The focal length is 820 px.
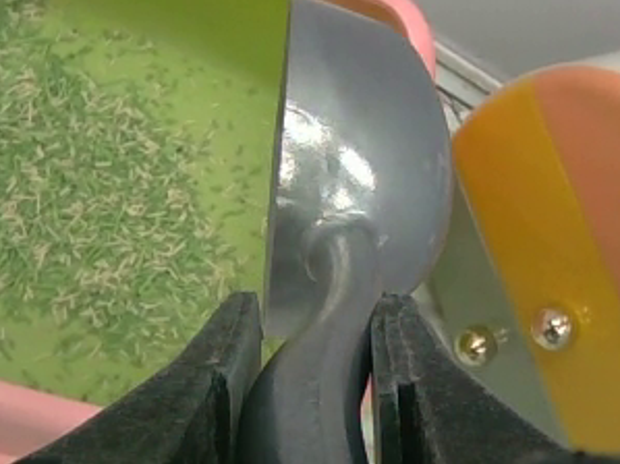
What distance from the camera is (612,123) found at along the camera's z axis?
12.83 inches

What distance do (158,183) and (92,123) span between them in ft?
0.167

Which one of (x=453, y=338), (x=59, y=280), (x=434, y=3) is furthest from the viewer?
(x=434, y=3)

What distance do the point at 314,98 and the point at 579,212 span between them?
22.7 cm

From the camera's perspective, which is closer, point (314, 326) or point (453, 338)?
point (314, 326)

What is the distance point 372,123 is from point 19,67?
0.357m

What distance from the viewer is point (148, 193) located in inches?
18.47

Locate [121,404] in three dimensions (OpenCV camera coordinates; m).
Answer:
(-0.021, 0.020, 0.095)

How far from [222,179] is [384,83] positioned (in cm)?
32.2

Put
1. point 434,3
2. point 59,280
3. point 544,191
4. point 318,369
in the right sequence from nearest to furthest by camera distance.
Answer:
point 318,369, point 544,191, point 59,280, point 434,3

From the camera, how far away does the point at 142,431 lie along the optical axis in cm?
8.6

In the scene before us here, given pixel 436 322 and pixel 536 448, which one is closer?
pixel 536 448

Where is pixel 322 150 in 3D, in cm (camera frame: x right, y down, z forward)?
(0.3, -1.6, 16.2)

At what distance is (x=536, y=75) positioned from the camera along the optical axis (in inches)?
14.40

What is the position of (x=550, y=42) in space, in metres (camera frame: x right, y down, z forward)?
(0.158, -0.124, 0.523)

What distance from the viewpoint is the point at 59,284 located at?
44.3 cm

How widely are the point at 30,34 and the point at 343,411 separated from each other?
0.427 m

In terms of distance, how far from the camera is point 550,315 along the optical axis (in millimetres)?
380

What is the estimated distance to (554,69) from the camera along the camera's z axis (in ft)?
1.169

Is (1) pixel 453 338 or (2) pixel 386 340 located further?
(1) pixel 453 338

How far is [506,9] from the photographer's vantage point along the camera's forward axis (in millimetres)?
517

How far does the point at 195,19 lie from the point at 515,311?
9.85 inches

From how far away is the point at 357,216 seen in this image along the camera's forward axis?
0.162 meters
